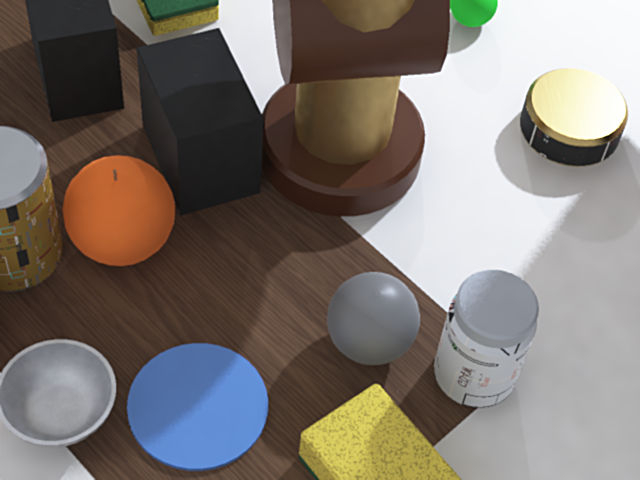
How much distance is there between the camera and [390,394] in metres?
0.90

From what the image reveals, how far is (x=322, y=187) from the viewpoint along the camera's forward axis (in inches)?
37.87

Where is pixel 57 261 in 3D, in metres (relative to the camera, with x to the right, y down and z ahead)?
(-0.197, 0.016, 0.937)

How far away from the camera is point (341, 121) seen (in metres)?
0.93

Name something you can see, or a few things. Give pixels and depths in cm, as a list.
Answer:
- ball (373, 318): 86.4 cm
- bowl (56, 393): 88.0 cm

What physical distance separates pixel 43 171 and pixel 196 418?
0.20 metres

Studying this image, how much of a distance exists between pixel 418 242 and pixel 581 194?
0.479ft

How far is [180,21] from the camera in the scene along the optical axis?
1085mm

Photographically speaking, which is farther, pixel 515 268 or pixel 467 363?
pixel 515 268

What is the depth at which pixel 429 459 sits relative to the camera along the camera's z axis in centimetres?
83.2

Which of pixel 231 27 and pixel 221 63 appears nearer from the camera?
pixel 221 63

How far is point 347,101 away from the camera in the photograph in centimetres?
91.5

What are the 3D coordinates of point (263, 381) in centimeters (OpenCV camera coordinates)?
(-4.1, 10.2, 90.0)

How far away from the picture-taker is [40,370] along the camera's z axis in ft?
2.90

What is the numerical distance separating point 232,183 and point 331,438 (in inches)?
9.25

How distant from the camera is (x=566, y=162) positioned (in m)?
1.03

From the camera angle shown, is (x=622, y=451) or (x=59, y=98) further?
(x=59, y=98)

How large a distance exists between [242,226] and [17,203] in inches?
7.68
